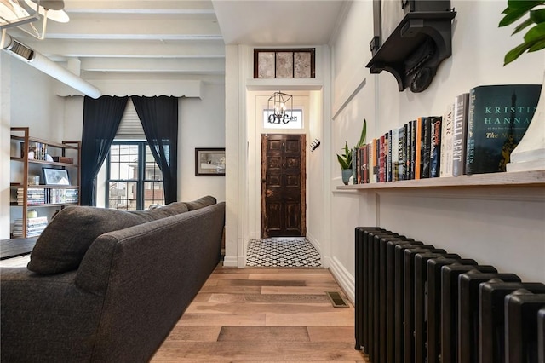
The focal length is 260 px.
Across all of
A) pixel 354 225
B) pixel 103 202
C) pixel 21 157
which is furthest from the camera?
pixel 103 202

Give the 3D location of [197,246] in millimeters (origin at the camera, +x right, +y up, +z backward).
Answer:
(-637, -551, -2184)

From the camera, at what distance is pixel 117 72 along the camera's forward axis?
462 cm

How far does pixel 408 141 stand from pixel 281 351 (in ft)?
4.58

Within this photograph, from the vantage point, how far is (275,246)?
448cm

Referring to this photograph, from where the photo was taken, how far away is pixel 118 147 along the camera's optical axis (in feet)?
16.6

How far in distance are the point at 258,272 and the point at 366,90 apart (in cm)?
226

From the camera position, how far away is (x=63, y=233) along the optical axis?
1082mm

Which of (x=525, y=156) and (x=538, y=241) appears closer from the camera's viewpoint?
(x=525, y=156)

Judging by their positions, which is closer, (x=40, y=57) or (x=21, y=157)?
(x=40, y=57)

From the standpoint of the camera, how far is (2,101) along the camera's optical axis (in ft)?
12.1

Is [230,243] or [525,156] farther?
[230,243]

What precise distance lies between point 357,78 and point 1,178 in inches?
193

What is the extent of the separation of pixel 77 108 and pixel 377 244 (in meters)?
5.82

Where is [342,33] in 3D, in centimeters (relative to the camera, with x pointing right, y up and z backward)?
(74, 155, -271)

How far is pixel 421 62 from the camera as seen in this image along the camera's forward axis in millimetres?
1232

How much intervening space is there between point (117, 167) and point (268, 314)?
4.50 meters

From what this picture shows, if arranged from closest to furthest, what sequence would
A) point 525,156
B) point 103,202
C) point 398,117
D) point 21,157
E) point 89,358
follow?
point 525,156 → point 89,358 → point 398,117 → point 21,157 → point 103,202

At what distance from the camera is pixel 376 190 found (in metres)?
1.76

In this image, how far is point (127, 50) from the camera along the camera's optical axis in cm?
395

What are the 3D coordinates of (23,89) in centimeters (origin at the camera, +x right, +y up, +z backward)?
(-402, 148, -417)

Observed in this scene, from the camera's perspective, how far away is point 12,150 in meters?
3.94

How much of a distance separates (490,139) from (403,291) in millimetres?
664
